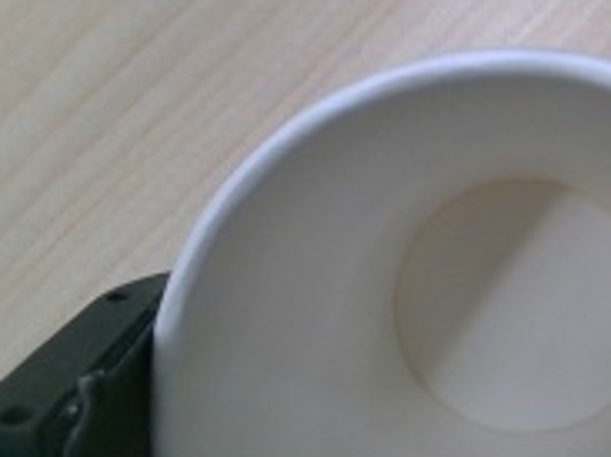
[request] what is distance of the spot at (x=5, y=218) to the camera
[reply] 20 cm
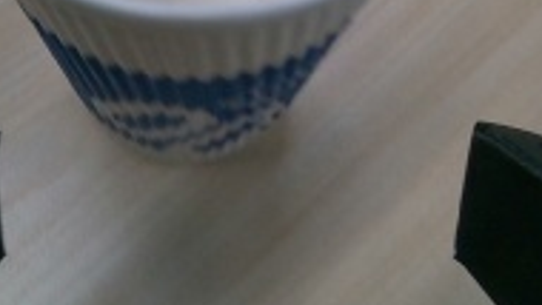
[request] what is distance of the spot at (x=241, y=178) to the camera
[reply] 16 cm
